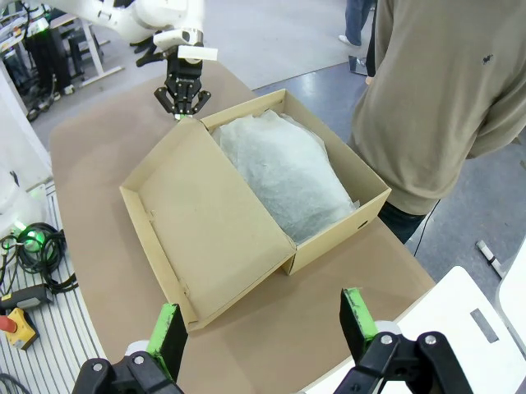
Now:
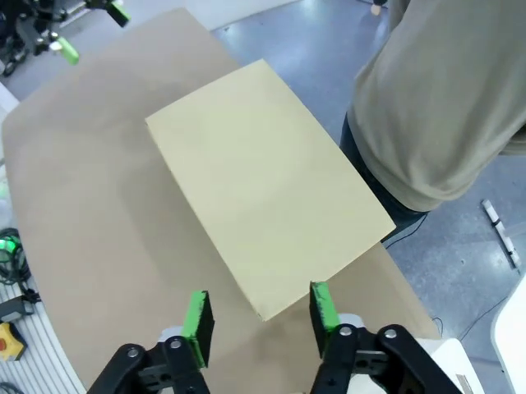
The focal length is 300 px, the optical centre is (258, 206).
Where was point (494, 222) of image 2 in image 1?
[489, 259]
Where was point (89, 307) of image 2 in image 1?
[127, 283]
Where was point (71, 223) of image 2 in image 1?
[117, 212]
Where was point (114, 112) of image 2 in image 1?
[166, 130]
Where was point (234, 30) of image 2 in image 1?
hidden
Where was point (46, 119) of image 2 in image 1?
[96, 134]
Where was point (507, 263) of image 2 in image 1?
hidden
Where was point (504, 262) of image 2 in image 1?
hidden
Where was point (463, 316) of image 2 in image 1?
hidden
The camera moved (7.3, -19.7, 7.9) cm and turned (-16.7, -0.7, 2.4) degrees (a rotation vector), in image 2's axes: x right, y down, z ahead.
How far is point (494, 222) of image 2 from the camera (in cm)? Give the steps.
In image 1: (489, 259)
Lens distortion: too large to triangulate
Estimated depth ≈ 106.8 cm
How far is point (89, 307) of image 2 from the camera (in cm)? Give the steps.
In image 1: (127, 283)
Lens distortion: too large to triangulate
Estimated depth ≈ 49.6 cm
